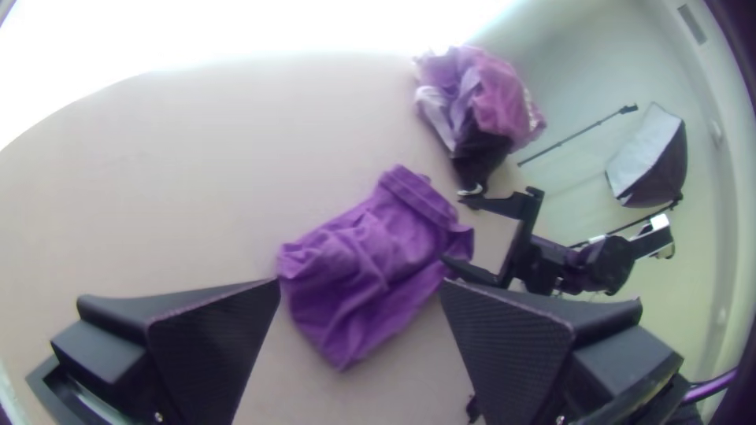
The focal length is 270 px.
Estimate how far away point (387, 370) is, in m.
0.322
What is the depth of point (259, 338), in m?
0.088
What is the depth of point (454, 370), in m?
0.378
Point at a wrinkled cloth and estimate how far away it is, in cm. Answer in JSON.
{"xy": [363, 271], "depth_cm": 29.5}
